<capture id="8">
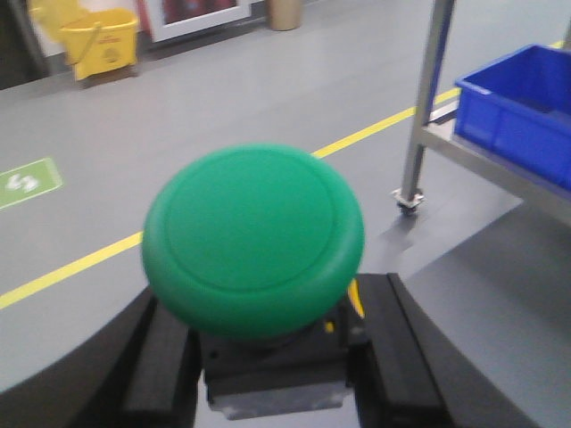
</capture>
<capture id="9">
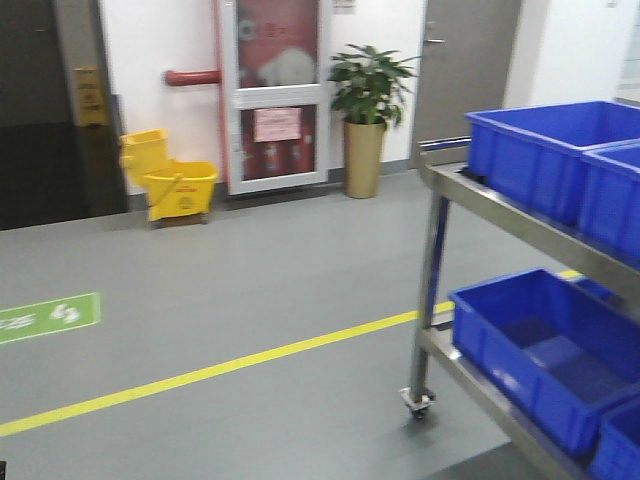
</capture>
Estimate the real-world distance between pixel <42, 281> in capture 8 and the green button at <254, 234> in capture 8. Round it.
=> Approximately 1.6 m.
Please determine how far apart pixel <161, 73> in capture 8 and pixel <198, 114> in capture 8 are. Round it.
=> Approximately 0.6 m.
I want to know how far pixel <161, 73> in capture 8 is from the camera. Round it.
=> Approximately 2.8 m.
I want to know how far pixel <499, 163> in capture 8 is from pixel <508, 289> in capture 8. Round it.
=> Approximately 0.4 m.
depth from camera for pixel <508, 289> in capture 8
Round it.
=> Approximately 1.3 m.
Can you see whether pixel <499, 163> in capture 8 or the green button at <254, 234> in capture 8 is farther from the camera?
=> Pixel <499, 163> in capture 8.
